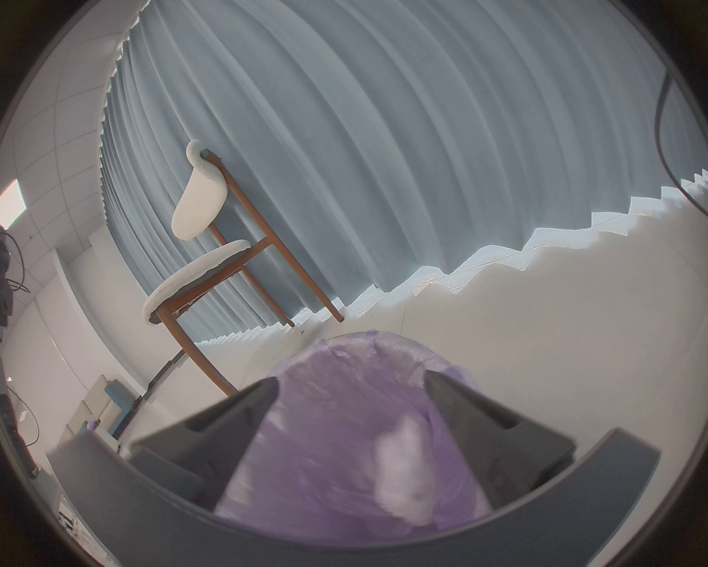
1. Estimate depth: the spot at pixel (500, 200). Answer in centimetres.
38.7 cm
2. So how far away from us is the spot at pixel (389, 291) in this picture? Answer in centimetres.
61.5 cm
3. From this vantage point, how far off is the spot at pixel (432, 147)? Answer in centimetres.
39.3 cm
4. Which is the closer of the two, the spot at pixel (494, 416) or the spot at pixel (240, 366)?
the spot at pixel (494, 416)
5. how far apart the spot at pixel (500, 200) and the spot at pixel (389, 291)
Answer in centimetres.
41.6 cm
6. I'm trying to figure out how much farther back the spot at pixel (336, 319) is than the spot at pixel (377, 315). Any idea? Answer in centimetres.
12.2 cm
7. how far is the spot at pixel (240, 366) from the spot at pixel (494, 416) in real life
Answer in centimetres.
109.4 cm
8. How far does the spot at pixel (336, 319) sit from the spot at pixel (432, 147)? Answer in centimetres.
64.5 cm
